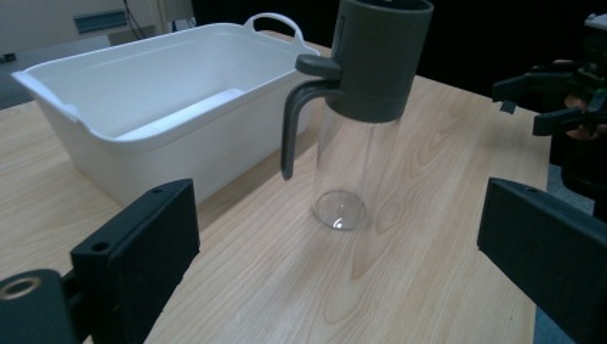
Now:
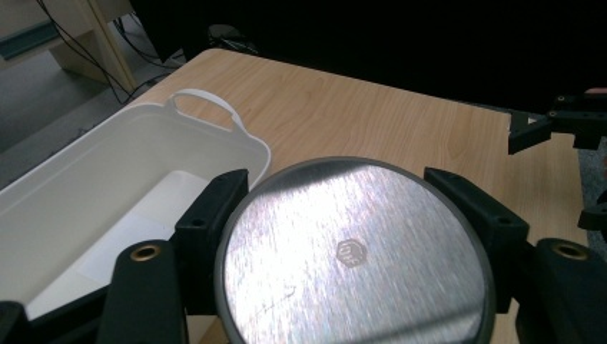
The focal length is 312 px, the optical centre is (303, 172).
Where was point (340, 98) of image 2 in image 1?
hidden
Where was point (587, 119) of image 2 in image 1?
[551, 76]
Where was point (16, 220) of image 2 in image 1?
[132, 67]
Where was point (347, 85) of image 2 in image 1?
hidden
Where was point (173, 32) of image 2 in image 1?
hidden
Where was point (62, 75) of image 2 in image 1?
hidden
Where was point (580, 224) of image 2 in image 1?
[534, 129]
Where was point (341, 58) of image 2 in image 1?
hidden
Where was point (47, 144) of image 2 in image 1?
hidden
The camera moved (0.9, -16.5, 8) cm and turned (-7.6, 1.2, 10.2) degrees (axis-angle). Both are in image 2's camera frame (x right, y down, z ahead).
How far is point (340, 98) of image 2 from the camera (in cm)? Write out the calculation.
Match in image 1: hidden, so can't triangulate
Depth by eye ≈ 46.4 cm
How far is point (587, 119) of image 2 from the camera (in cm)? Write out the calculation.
Match in image 1: (551, 76)
Lens distortion: small
Corrected for the turn = (551, 76) rotated by (7.6, -1.2, -10.2) degrees = (530, -14)
Disparity in y = -14 - 119 = -133 px
Pixels from centre = -14 - 172 = -186 px
Depth = (focal length * move down - pixels from centre * move ahead) / disparity = (312 * (-16.5) - (-186) * 8) / (-133) = (-5148 - (-1488)) / (-133) = -3660 / (-133) = 27.5 cm
